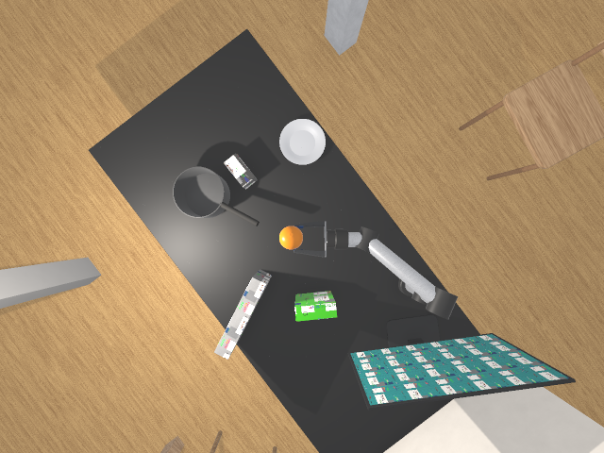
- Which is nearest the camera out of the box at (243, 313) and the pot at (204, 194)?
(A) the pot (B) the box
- B
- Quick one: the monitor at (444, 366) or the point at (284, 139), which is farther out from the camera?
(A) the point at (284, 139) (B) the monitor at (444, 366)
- A
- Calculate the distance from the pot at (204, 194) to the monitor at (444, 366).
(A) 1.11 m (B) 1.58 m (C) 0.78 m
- A
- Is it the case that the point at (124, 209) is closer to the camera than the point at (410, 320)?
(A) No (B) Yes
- A
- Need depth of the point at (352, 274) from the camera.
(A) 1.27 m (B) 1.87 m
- A
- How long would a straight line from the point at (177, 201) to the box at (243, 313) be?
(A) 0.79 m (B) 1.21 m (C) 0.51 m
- C
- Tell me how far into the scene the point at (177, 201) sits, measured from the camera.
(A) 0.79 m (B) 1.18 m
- B
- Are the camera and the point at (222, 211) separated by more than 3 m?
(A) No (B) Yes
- A
